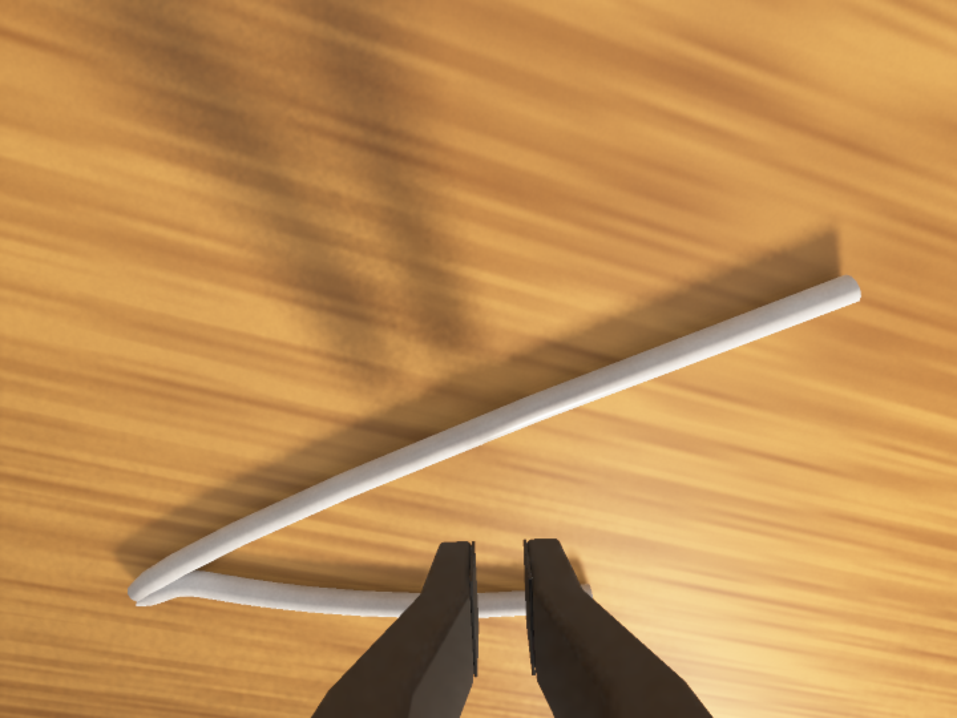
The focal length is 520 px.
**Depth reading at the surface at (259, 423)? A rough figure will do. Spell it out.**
five inches

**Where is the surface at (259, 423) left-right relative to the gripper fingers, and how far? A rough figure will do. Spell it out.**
left two inches

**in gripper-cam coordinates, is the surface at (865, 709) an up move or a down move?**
down

